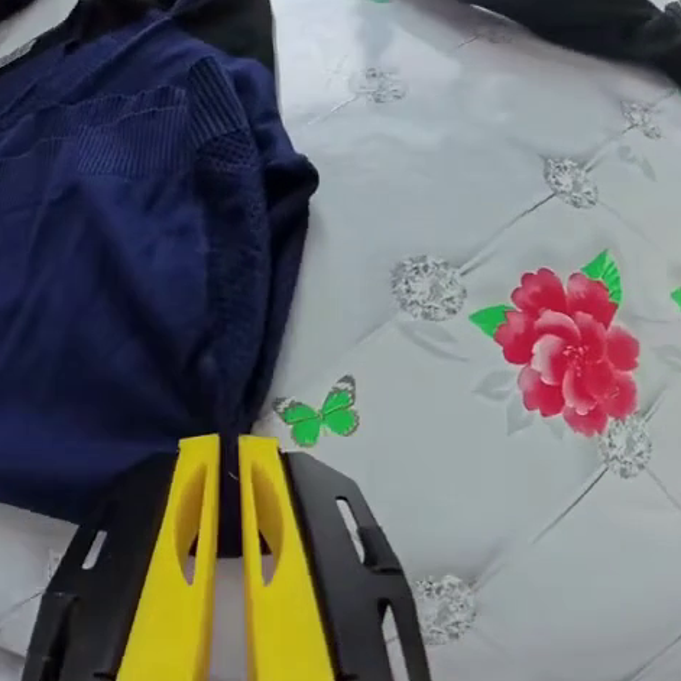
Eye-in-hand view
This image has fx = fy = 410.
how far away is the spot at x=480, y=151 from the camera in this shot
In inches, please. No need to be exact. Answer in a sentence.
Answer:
The depth at the spot at x=480, y=151 is 10 in.
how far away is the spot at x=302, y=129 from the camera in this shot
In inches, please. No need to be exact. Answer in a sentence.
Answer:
The depth at the spot at x=302, y=129 is 11 in.
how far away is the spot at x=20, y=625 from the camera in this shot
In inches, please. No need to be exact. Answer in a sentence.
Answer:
The depth at the spot at x=20, y=625 is 7 in.
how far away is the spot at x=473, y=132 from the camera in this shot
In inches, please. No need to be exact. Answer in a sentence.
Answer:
The depth at the spot at x=473, y=132 is 11 in.
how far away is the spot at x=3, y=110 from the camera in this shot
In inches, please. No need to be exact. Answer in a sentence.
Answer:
The depth at the spot at x=3, y=110 is 12 in.
